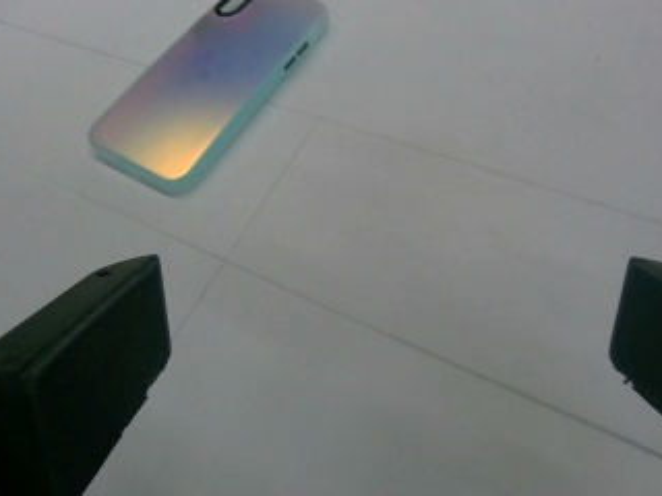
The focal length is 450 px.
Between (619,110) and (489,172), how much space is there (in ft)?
0.244

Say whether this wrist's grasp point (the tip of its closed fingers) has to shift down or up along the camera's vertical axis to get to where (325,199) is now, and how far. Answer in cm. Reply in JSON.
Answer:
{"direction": "up", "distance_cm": 3.0}

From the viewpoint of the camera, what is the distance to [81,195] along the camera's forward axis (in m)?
0.243

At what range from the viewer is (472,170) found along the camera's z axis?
0.698 ft

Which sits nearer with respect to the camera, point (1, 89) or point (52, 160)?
point (52, 160)

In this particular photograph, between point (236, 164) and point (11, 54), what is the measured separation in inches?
7.91

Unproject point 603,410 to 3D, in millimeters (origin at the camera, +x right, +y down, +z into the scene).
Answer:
(99, 59, 159)

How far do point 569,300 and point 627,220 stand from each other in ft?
0.157

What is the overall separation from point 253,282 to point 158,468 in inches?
3.23

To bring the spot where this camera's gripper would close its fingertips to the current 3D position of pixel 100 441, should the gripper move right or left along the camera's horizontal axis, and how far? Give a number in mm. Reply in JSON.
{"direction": "left", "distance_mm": 48}

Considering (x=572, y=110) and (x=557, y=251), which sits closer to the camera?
(x=557, y=251)

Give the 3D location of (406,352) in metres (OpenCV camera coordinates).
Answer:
(0.030, 0.042, 0.180)

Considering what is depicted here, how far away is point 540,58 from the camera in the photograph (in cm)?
23.8

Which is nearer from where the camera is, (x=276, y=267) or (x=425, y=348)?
(x=425, y=348)

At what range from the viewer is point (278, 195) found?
22.4 cm

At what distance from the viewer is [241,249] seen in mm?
213

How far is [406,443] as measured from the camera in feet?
0.541

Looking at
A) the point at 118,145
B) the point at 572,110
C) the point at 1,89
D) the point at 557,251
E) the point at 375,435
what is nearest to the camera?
the point at 375,435

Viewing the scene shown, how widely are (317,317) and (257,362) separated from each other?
31 millimetres

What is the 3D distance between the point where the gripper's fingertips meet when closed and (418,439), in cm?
8.6

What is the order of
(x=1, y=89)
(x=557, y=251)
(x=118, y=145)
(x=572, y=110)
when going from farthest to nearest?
(x=1, y=89) → (x=118, y=145) → (x=572, y=110) → (x=557, y=251)

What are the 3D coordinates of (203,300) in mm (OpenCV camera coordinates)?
(-57, 24, 204)

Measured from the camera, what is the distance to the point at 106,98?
276 millimetres

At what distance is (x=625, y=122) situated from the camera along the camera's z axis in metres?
0.212

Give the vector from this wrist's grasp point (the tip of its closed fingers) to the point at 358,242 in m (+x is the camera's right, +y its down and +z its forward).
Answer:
(0.000, -0.009, 0.093)

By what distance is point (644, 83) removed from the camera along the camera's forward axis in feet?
0.724

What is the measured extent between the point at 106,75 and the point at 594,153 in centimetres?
28.4
